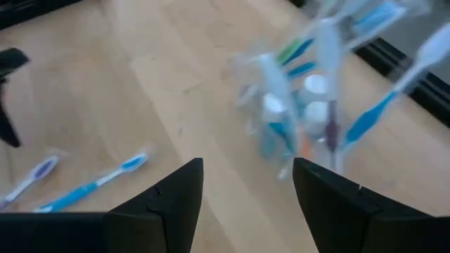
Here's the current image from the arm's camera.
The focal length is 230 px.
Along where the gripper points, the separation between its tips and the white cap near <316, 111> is 3.4 inches.
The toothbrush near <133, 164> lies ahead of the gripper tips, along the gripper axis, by 5.8 inches.
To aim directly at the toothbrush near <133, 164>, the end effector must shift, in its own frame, down.
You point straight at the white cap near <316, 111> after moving 2.6 inches to the right and 0.1 inches up.
